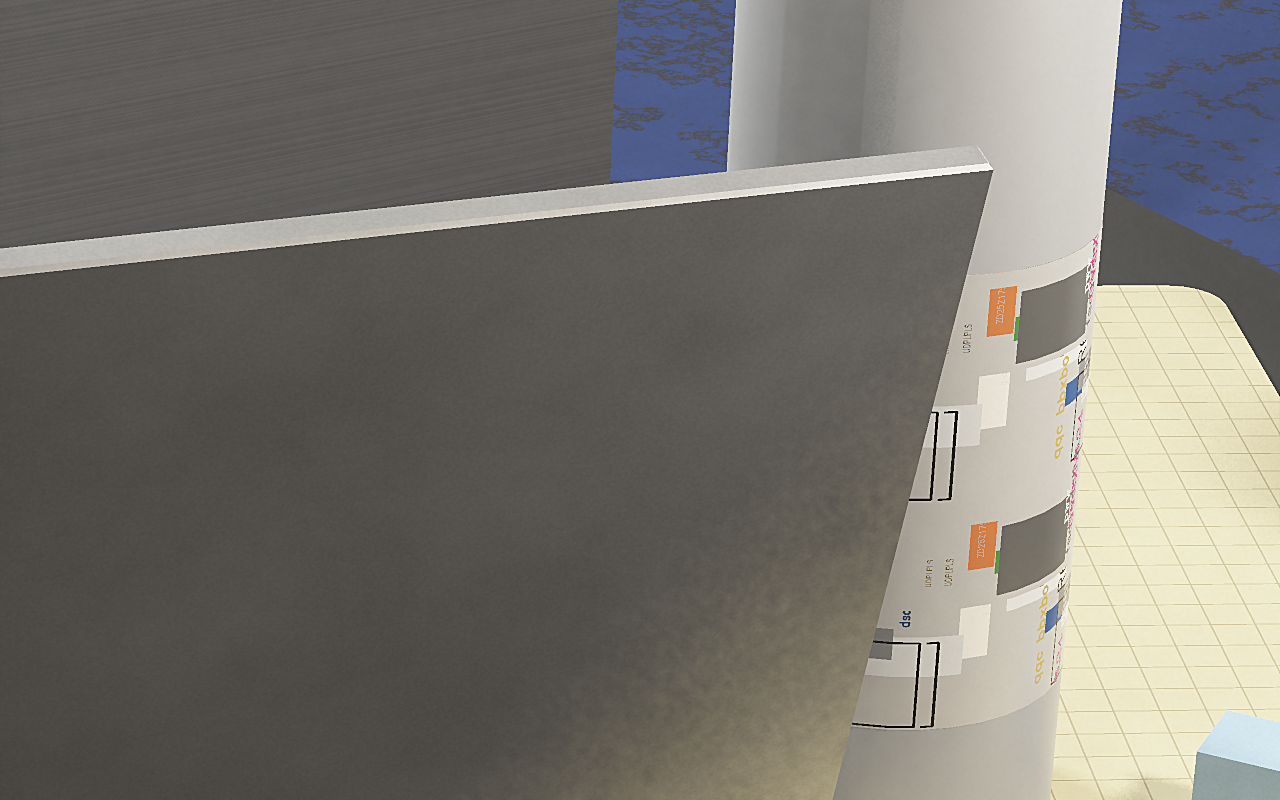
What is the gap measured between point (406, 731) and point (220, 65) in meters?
0.726

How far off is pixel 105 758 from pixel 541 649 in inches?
3.77

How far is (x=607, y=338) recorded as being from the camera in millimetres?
943

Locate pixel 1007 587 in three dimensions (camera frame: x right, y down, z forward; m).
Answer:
(0.086, 0.044, 1.095)

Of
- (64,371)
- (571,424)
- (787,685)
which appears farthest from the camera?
(787,685)

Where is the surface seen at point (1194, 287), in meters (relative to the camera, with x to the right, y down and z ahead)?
(0.174, -0.035, 1.474)

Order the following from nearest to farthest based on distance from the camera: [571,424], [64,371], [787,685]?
[64,371] < [571,424] < [787,685]

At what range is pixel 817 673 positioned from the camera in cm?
103.5

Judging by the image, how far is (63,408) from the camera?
903 mm

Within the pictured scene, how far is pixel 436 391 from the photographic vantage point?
936 millimetres

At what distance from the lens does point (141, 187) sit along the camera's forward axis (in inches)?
66.58

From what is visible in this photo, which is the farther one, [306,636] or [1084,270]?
[1084,270]

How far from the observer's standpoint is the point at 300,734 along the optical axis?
988 mm

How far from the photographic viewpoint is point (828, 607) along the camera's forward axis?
40.22 inches

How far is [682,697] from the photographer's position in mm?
1024

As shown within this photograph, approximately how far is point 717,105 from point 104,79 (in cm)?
240.7

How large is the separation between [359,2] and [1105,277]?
0.362m

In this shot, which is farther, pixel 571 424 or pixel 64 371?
pixel 571 424

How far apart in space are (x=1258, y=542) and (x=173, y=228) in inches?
21.28

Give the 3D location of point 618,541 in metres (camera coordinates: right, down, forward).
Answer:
(-0.004, 0.030, 0.984)

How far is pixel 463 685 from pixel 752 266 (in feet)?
0.387

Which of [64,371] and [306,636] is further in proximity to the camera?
[306,636]

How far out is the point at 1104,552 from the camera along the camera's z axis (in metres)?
1.288
